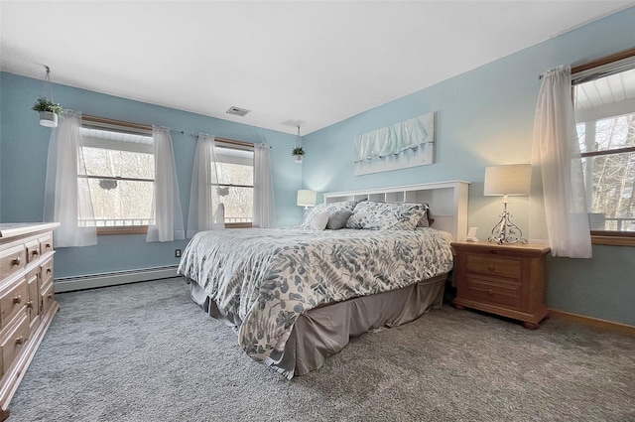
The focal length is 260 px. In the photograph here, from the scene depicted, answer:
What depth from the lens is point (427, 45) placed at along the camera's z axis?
241 centimetres

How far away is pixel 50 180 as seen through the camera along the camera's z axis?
3055 millimetres

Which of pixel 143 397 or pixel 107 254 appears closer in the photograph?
pixel 143 397

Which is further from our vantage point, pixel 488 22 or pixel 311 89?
pixel 311 89

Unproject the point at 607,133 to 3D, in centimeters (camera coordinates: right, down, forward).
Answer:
(237, -63, 214)

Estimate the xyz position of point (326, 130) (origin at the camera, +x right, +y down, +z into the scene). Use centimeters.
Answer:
(17, -144, 471)

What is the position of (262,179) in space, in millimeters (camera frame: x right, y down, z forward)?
(-963, -555, 4598)

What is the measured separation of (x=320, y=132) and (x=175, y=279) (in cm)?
336

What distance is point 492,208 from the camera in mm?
2682

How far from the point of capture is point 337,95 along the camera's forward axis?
3467 millimetres

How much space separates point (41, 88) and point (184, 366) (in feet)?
12.0

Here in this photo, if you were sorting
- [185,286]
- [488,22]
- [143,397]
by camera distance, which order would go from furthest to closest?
[185,286], [488,22], [143,397]

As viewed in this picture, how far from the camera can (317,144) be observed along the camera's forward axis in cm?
488

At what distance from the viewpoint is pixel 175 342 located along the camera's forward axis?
187 centimetres

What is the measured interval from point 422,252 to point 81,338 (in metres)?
2.71

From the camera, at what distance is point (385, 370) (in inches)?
59.5

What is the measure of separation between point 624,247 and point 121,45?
4552 mm

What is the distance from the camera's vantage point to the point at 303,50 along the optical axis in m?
2.48

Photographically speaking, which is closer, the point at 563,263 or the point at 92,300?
the point at 563,263

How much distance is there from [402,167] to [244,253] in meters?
2.47

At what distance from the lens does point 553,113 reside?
2246 mm

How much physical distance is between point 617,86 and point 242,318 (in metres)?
3.36

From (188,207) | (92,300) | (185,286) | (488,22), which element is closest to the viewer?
(488,22)
